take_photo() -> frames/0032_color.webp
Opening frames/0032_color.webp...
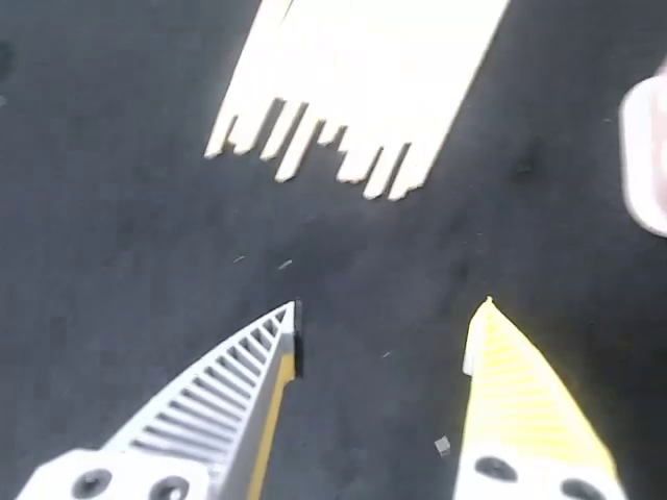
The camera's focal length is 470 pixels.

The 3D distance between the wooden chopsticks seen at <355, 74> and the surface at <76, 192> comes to 156 mm.
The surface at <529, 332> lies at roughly 191 mm from the camera.
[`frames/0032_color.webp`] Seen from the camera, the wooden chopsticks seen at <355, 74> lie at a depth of 231 mm.
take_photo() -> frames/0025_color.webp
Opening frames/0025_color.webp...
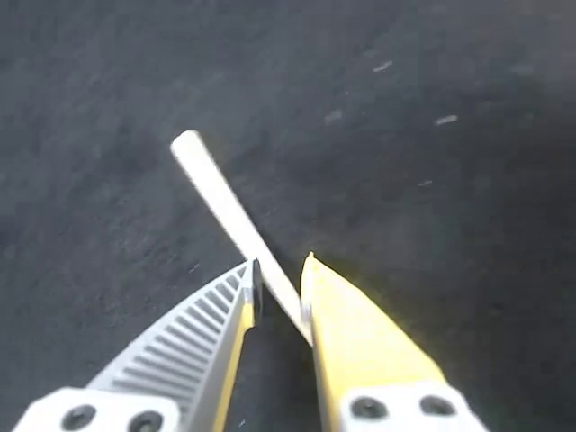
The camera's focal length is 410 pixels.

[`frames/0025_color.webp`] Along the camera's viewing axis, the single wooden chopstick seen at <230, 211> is 125 mm out.
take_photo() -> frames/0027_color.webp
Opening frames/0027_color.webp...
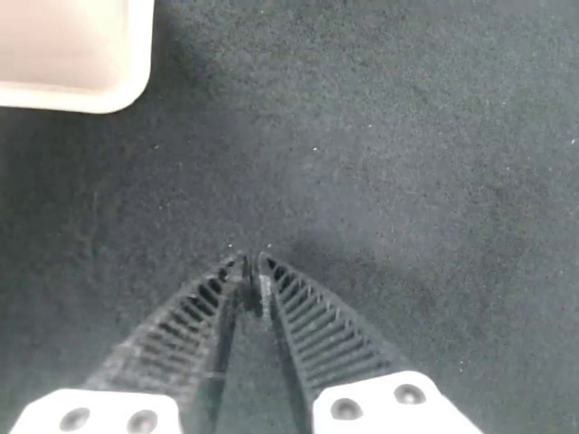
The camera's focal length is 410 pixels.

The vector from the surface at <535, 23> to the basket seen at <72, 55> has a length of 196 mm.
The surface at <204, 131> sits 161 mm from the camera.
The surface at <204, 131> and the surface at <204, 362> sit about 97 mm from each other.
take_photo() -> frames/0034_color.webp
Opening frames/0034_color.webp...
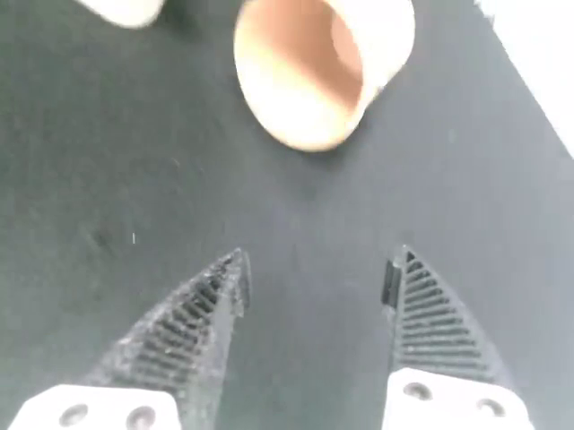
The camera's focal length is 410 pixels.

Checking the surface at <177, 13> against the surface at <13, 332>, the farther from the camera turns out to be the surface at <177, 13>.
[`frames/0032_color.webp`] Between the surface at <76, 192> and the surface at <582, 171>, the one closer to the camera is the surface at <582, 171>.
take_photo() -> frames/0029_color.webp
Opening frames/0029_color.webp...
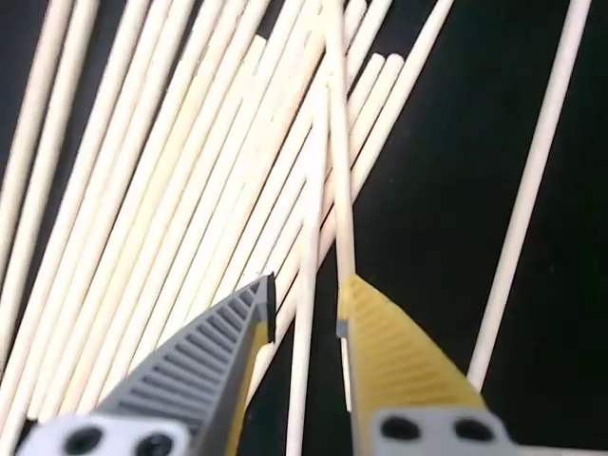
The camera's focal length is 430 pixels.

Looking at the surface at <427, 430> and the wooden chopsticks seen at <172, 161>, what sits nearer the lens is the surface at <427, 430>.
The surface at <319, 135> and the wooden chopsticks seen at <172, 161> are 48 mm apart.
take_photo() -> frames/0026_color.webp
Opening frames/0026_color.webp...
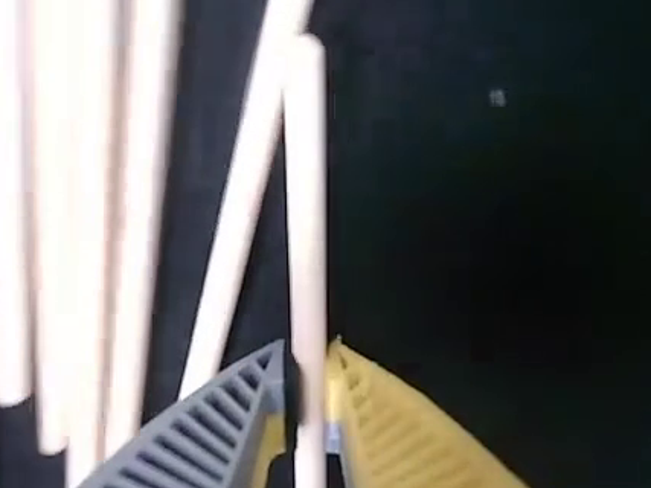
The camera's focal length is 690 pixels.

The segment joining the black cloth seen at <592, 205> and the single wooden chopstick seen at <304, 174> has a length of 46 mm.
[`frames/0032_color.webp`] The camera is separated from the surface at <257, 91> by 240 mm.
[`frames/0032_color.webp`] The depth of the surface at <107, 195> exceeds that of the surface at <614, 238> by 52 mm.
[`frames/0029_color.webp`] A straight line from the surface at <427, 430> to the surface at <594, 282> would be 110 mm long.
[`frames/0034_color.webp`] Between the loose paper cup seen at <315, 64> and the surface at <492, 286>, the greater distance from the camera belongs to the surface at <492, 286>.
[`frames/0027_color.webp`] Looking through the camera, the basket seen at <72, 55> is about 128 mm away.
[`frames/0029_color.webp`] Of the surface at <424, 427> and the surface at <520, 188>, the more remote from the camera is the surface at <520, 188>.
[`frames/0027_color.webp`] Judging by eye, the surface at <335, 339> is 96 mm from the camera.
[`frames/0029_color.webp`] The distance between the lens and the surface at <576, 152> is 141 mm.
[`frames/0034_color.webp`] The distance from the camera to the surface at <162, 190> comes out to 190 mm.
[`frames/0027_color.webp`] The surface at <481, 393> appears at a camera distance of 163 mm.
